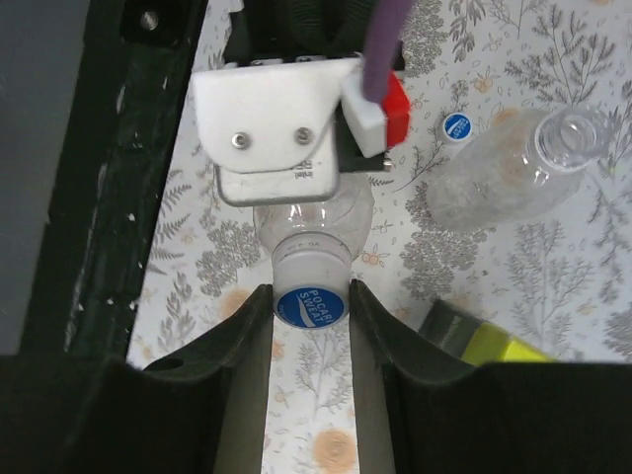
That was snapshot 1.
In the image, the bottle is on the right.
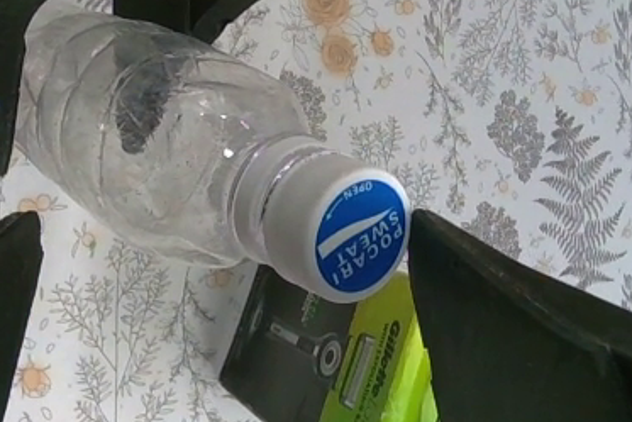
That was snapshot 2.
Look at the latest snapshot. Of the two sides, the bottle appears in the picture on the left.
